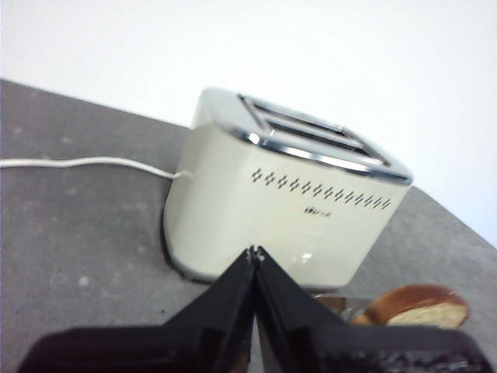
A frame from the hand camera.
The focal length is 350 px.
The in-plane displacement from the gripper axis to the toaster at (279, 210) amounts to 25 millimetres to the right and 71 millimetres down.
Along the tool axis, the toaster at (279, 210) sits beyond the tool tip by 200 millimetres.
